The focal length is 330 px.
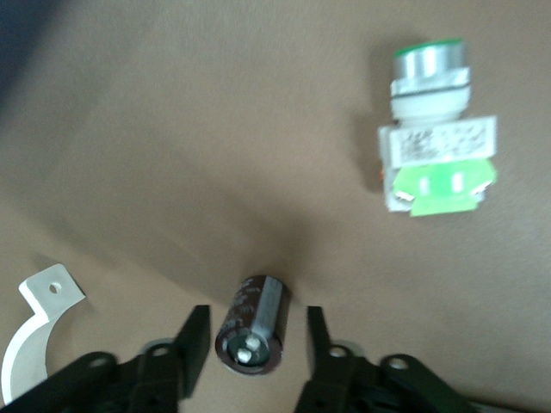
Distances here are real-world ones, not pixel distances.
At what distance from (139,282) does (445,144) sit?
0.549 ft

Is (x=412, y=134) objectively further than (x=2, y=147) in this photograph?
No

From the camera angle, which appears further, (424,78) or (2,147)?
(2,147)

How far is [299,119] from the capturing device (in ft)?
0.493

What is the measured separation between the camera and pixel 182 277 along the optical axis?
183 millimetres

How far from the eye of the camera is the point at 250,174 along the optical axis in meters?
0.161

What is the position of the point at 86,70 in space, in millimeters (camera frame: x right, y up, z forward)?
(-90, 66, 156)

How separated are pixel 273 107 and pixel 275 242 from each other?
0.065 meters

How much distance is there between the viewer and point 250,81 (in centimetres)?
14.8

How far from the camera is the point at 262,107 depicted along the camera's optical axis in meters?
0.151

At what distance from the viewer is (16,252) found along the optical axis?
19.2 cm

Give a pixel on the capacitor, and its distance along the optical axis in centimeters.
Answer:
[250, 322], 14.0 centimeters

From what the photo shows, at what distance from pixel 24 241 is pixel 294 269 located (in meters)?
0.155

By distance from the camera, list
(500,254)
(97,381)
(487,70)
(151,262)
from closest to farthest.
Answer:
(97,381)
(487,70)
(500,254)
(151,262)

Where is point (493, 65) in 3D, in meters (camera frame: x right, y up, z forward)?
(0.087, 0.058, 0.134)

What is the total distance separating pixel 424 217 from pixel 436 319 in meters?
0.057

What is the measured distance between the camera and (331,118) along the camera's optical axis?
0.148m

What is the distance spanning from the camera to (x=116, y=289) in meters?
0.191
